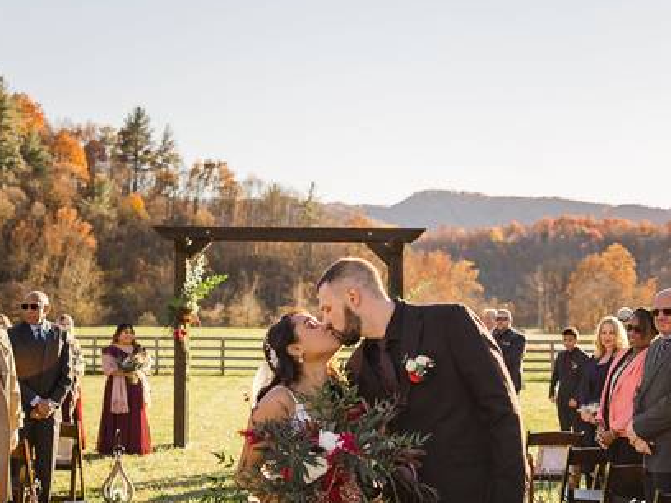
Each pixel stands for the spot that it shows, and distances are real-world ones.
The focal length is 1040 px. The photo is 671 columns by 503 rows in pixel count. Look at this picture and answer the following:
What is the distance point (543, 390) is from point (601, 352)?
19215mm

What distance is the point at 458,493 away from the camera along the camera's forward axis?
14.5ft

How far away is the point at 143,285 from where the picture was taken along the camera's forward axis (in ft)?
258

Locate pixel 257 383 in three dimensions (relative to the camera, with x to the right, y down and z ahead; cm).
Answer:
(-49, 83, 648)

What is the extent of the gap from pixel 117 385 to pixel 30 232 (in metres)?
65.9

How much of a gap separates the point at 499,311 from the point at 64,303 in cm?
5458

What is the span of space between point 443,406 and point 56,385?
7.83m

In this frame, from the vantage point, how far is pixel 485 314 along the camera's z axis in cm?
1593

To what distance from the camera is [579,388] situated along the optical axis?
1441 cm

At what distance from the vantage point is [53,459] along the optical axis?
1121 centimetres

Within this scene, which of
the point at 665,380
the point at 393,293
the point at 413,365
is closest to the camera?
the point at 413,365

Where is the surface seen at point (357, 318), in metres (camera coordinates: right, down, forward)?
(0.09, 0.29, 4.55)

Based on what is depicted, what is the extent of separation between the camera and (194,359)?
38.0 m

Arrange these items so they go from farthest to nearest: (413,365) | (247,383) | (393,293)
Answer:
(247,383), (393,293), (413,365)

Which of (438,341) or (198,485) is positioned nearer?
(438,341)

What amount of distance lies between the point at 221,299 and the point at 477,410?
65.5 meters

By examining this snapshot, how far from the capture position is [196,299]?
16.3 metres

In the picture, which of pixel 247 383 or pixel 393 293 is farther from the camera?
pixel 247 383

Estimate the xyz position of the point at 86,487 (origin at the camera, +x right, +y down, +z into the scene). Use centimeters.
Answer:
(-321, 304, 1310)

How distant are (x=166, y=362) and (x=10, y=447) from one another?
29.6 m

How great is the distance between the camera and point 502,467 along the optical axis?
4.43 m

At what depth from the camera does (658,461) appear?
8.04 metres
